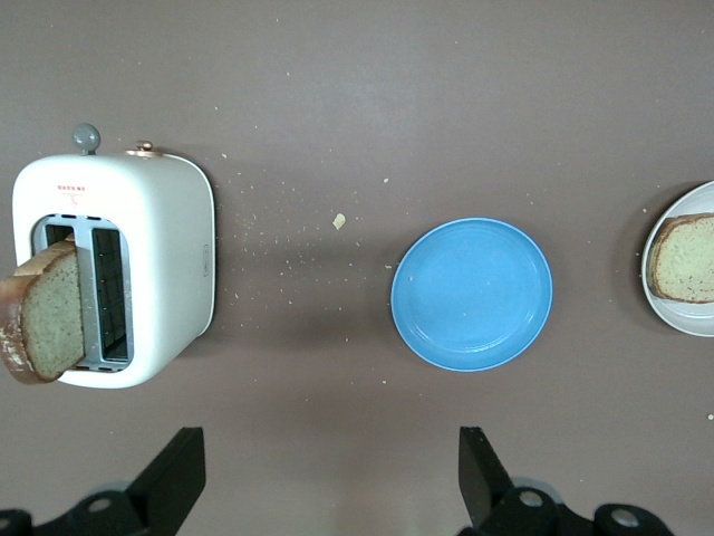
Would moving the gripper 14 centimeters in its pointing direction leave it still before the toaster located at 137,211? yes
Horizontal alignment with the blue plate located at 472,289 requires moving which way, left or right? right
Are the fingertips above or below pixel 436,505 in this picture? above
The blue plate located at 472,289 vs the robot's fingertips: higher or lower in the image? higher
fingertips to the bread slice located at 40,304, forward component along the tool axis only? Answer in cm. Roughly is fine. ~18 centimeters
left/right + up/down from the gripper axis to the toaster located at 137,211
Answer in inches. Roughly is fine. left 7 inches / up 4 inches
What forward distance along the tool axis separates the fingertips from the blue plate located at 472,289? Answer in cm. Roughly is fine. ~39 centimeters
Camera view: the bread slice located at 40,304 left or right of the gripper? left
